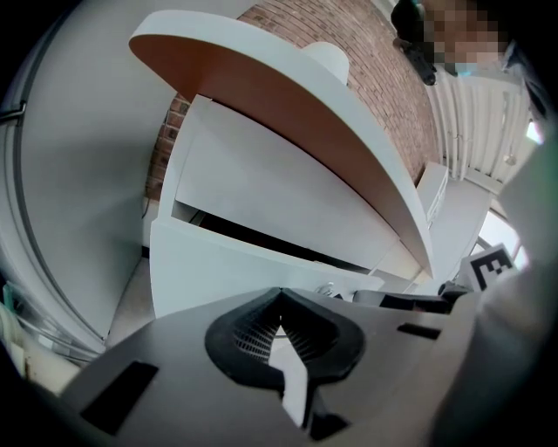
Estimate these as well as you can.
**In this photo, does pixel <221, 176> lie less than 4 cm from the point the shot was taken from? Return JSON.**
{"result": false}

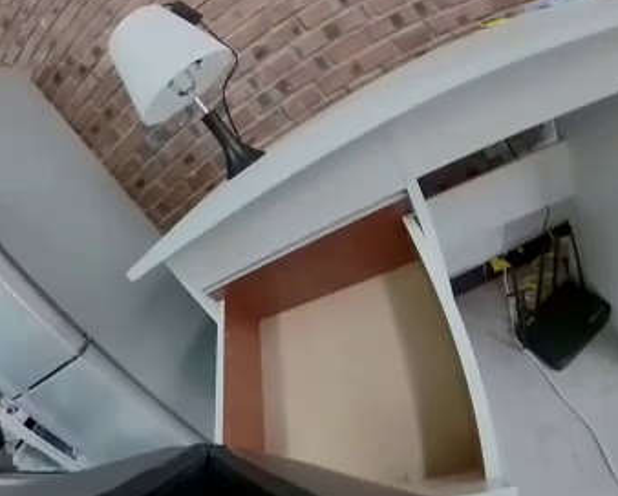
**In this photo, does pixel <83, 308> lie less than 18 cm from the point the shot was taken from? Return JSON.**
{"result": false}

